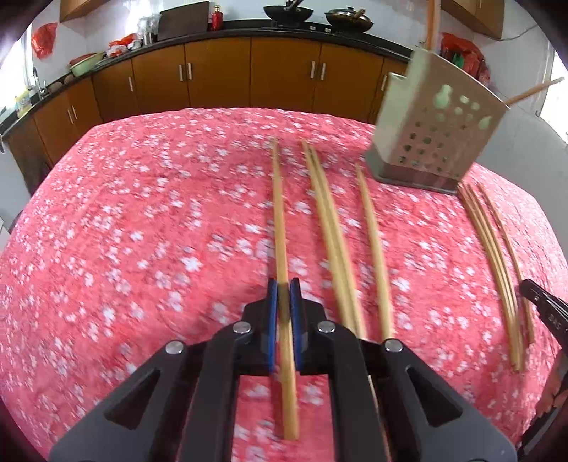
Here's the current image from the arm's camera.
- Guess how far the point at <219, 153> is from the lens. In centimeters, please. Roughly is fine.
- 21 centimeters
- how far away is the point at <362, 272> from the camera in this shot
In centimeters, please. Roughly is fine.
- 14 centimeters
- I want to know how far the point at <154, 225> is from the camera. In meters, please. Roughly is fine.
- 0.15 meters
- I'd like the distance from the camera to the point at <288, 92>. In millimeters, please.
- 1073 millimeters
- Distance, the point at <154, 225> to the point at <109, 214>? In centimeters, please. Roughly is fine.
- 6 centimeters
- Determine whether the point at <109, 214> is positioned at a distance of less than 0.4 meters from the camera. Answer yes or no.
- Yes
